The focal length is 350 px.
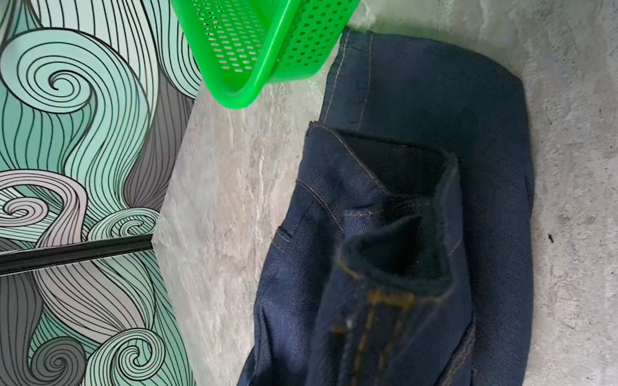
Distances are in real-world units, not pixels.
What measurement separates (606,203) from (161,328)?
88.6 centimetres

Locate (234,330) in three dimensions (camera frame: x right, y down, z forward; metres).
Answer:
(-0.126, 0.222, 0.577)

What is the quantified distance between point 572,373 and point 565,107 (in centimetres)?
15.9

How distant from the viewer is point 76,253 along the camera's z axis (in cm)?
82.0

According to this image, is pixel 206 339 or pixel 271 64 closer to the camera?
pixel 271 64

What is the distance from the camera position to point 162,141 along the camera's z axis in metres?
0.699

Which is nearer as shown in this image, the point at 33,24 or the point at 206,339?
the point at 33,24

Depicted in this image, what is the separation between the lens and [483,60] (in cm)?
24.6

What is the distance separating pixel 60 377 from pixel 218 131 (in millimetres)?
584

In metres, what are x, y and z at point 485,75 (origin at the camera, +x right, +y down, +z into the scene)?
(0.121, -0.074, 0.241)

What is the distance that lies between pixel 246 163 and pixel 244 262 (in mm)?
142

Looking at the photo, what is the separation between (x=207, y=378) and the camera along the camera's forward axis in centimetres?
68.9

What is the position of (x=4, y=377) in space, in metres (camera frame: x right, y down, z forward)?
(-0.580, 0.331, 0.648)

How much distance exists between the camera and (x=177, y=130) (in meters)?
0.693

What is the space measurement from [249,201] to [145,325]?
0.526m

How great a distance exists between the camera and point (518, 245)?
224 mm

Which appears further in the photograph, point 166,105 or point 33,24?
point 166,105

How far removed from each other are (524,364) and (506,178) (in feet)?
0.400

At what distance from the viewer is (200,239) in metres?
0.655

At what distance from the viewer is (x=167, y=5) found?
1.690 feet

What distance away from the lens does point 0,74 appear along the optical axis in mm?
494

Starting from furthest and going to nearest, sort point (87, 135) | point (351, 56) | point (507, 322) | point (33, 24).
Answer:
point (87, 135) → point (33, 24) → point (351, 56) → point (507, 322)

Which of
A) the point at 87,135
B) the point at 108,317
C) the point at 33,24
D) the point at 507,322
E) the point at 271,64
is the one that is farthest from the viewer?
the point at 108,317
